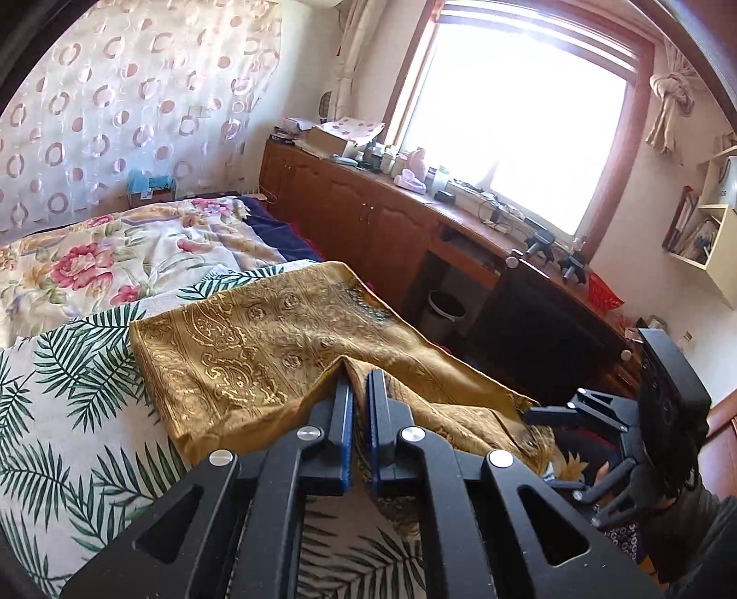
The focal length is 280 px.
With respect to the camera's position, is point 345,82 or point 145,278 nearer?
point 145,278

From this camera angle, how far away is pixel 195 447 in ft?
0.480

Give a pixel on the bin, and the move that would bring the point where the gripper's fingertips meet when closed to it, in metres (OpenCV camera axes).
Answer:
[444,315], offset (0.410, -0.004, 1.238)

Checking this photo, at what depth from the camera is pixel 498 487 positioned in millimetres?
53

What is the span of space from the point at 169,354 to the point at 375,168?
5.402 feet

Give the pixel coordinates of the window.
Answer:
(520, 124)

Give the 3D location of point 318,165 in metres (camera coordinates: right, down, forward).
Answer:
(-0.250, -0.842, 1.509)

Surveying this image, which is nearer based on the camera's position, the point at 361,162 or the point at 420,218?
the point at 420,218

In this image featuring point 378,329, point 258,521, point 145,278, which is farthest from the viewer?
point 145,278

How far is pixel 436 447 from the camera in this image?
70mm

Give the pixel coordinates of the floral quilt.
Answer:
(106,257)

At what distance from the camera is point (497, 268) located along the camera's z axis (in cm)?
111.5

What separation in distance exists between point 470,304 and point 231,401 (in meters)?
1.406

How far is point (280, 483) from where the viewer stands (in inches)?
2.24

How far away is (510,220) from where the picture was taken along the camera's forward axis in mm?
1246

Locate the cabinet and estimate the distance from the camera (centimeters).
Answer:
[369, 221], 142.2 centimeters

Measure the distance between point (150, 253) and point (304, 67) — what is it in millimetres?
1748

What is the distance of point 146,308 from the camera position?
9.78 inches

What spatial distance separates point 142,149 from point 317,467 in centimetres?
190.4

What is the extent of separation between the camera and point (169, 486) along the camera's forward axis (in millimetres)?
138

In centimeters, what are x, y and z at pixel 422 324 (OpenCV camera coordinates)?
(32.3, 7.7, 149.4)
